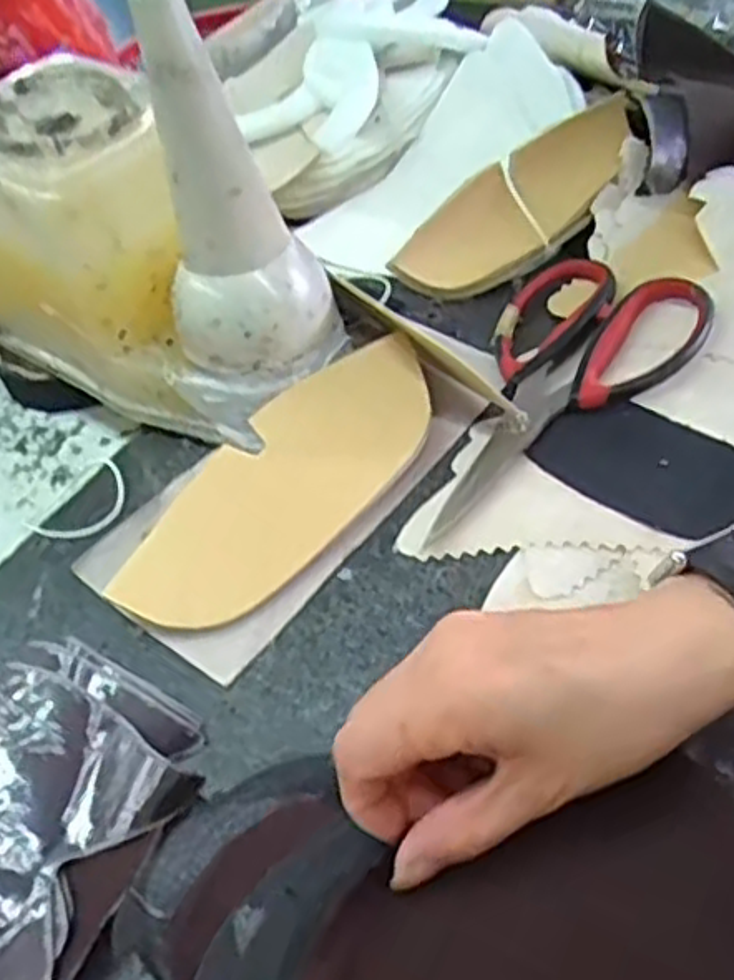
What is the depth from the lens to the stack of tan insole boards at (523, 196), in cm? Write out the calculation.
Edge pixels: (392, 272), (628, 126)
Actual size across the view ≈ 15.4 cm
Size in the image = sqrt((628 - 392)^2 + (272 - 126)^2) = 278 px
Focal length ≈ 930 px
Distance = focal length * actual size / size in the image = 930 * 15.4 / 278 = 51.5 cm
